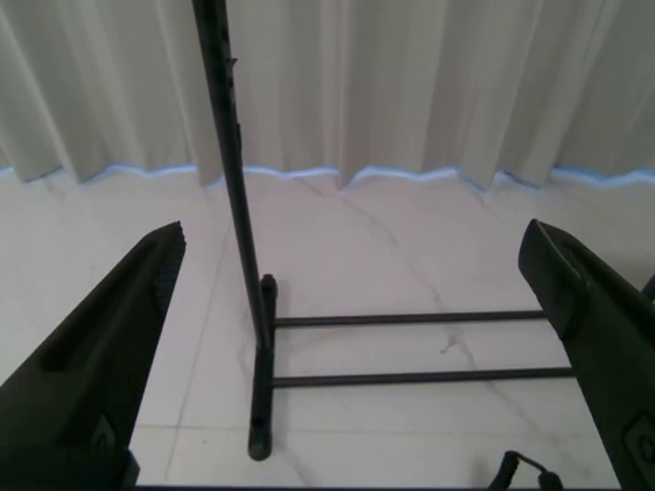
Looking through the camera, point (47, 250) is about 111 cm away.
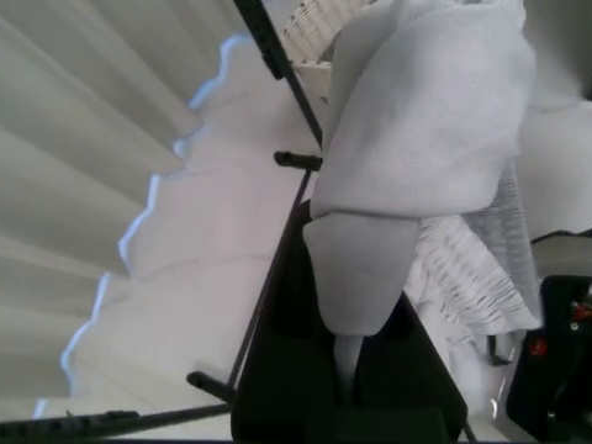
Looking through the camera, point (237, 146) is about 139 cm away.
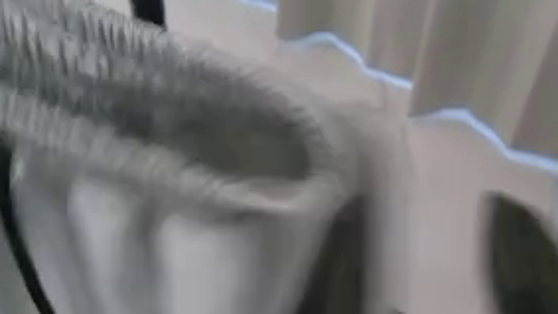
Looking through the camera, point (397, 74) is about 159 cm away.
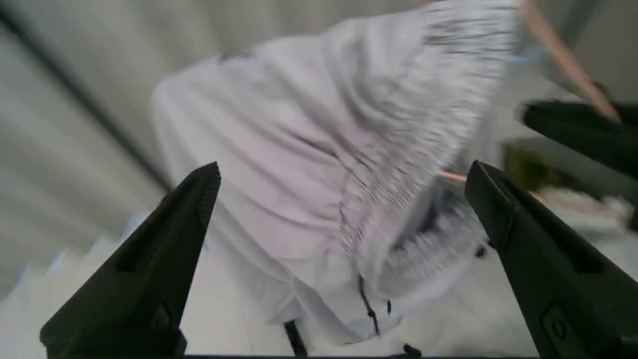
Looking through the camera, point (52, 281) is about 138 cm away.
